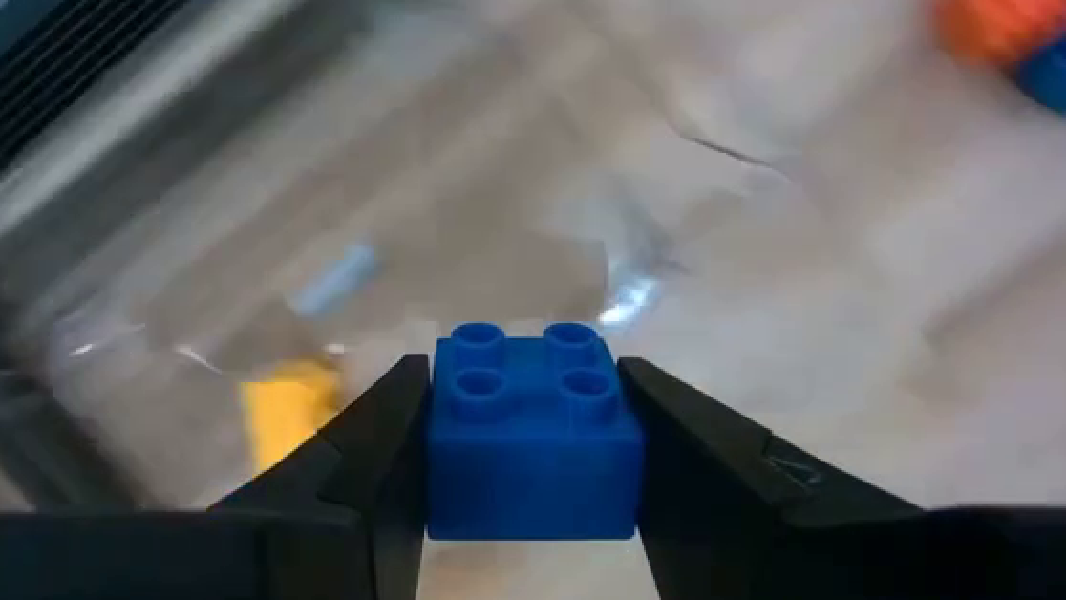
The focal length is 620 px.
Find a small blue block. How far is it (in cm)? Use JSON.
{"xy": [535, 436], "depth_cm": 8.9}
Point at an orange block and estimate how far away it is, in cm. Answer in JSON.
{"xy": [1007, 6], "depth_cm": 21.8}
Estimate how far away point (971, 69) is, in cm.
24.0
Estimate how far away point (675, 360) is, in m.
0.250
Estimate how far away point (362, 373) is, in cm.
25.0
